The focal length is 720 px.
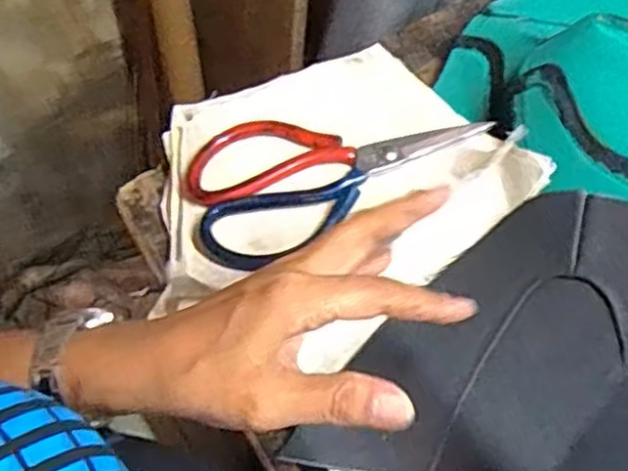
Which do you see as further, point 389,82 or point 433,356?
point 389,82

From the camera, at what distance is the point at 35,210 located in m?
1.221

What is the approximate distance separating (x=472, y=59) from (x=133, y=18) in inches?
27.54

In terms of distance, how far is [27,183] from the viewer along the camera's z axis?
1178mm

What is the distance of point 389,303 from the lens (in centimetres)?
31.0

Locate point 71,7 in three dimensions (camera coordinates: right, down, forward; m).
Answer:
(-0.330, -0.312, 0.962)

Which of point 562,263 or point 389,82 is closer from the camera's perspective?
point 562,263

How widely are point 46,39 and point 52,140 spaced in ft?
0.642

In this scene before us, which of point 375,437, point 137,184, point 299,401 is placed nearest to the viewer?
point 299,401

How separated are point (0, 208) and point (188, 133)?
0.842 meters

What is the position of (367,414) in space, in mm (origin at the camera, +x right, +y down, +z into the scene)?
(21, 70, 289)

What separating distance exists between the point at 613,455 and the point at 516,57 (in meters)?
0.289

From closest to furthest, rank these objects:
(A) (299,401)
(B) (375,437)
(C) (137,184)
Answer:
1. (A) (299,401)
2. (B) (375,437)
3. (C) (137,184)

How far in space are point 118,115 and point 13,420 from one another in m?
0.963

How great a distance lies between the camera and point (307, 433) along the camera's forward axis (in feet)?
1.222

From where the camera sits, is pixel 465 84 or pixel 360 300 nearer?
pixel 360 300

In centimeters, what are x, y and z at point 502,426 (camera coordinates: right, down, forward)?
(9.3, 9.3, 36.4)

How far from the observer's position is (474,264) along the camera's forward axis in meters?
0.402

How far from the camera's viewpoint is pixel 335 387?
291 mm

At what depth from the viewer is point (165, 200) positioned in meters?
0.465

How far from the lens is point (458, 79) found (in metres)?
0.482

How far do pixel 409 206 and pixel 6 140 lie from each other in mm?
909

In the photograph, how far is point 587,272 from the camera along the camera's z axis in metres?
0.368
